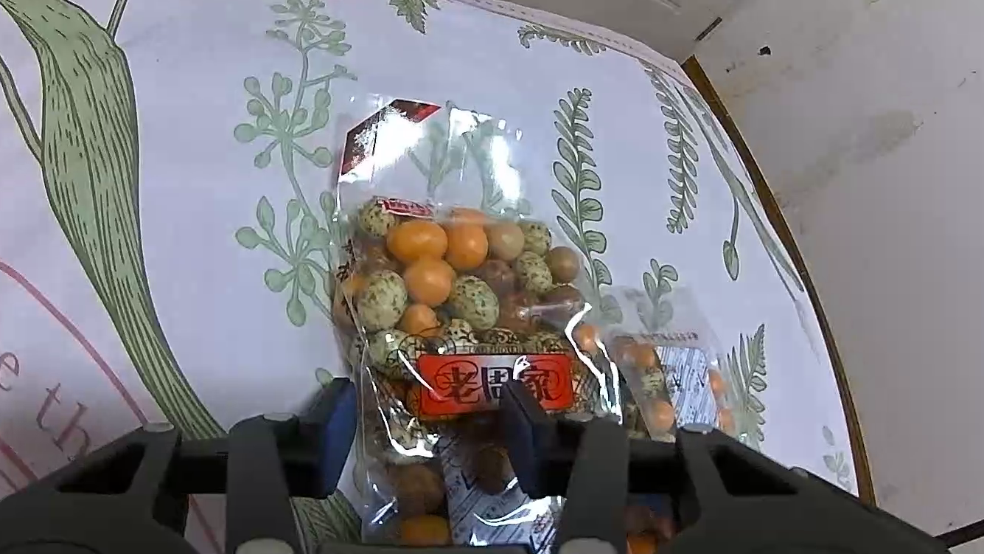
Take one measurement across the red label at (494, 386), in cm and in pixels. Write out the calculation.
Actual size ≈ 1.5 cm
Opposite edges: (493, 355), (496, 407)
Size in pixels = √((496 − 493)² + (407 − 355)²) = 52 px
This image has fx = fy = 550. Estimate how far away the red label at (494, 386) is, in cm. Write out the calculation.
Distance = focal length × actual size ÷ size in pixels = 550 × 1.5 ÷ 52 = 15.9 cm
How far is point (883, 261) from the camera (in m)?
1.023
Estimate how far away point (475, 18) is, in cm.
29.8
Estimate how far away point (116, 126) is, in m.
0.166
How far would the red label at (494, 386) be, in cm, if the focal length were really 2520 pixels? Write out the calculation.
Distance = focal length × actual size ÷ size in pixels = 2520 × 1.5 ÷ 52 = 72.7 cm
